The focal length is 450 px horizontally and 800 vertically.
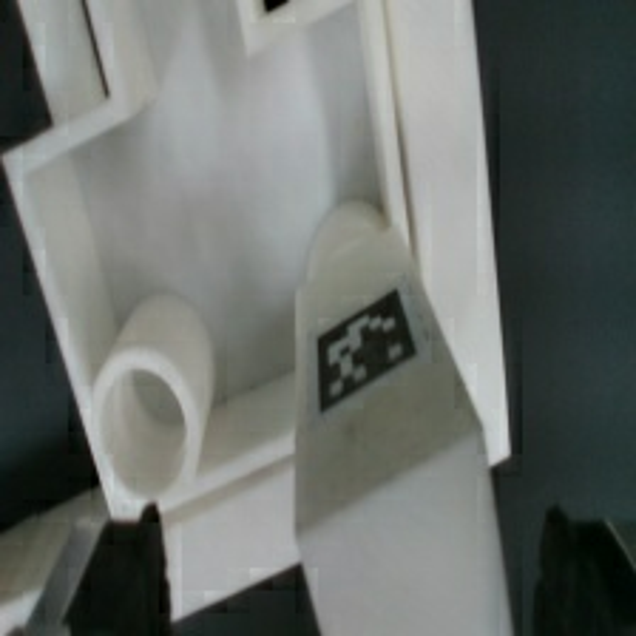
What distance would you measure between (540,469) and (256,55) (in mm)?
141

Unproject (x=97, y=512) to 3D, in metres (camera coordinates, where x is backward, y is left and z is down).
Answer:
(-0.165, 0.082, 0.041)

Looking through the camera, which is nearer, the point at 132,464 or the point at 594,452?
the point at 132,464

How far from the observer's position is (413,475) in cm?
6.9

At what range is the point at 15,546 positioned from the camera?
0.543 ft

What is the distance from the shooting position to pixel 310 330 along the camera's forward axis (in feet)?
0.37

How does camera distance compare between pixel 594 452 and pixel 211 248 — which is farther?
pixel 594 452

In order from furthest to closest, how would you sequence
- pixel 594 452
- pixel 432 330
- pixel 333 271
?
pixel 594 452, pixel 333 271, pixel 432 330

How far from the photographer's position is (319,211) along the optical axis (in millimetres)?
154

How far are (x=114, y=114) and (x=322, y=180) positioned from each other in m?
0.06

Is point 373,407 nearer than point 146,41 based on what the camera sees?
Yes

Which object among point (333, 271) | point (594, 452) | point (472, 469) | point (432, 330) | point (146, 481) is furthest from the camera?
point (594, 452)

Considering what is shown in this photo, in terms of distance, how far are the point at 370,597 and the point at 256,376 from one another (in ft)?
0.32

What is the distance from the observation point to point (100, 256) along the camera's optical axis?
0.15 meters

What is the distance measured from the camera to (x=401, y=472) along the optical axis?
0.230ft

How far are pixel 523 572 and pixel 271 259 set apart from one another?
131 mm

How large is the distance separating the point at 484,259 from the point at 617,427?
92mm

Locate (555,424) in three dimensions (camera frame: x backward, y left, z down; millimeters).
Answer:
(-177, -91, 25)

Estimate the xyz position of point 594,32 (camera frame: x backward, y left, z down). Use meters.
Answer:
(-0.147, -0.089, -0.052)

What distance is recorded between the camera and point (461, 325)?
0.13 m

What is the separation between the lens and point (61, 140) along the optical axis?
0.402 ft

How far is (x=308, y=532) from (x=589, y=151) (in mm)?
136

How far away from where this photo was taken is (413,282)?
0.10 meters
